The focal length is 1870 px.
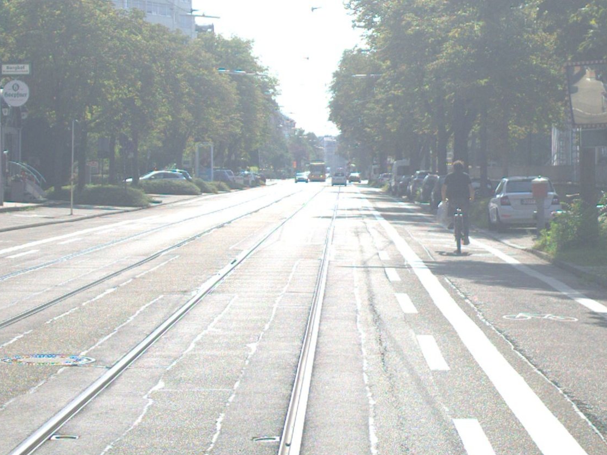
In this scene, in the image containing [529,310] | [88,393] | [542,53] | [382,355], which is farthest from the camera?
[542,53]

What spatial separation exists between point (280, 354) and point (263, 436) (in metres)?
4.48

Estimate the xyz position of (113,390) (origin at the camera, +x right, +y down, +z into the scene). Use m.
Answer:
(-1.32, 1.13, 13.08)

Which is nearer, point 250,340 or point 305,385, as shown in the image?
point 305,385

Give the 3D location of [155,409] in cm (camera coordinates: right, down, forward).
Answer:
(-94, 115, 1192)

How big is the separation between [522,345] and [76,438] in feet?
21.9

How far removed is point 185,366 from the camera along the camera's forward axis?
1446 cm

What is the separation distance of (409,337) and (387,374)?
3082mm

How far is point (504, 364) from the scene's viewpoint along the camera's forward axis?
15.0 m

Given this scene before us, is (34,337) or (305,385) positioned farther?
(34,337)

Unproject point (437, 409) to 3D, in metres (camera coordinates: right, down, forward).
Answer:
(0.86, 1.16, 12.03)

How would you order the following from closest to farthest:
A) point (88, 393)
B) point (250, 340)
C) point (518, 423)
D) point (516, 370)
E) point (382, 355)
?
point (518, 423)
point (88, 393)
point (516, 370)
point (382, 355)
point (250, 340)

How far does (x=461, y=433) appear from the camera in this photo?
1073cm

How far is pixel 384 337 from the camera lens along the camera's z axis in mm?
17198

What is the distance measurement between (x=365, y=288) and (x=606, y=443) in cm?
1336

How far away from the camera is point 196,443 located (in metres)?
10.4

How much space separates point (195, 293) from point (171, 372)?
868cm

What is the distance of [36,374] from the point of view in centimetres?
1386

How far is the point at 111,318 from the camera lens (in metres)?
19.0

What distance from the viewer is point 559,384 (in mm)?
13746

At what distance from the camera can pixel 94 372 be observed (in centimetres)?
1404

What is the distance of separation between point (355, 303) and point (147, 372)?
7.15 meters

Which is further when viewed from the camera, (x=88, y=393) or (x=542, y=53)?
(x=542, y=53)
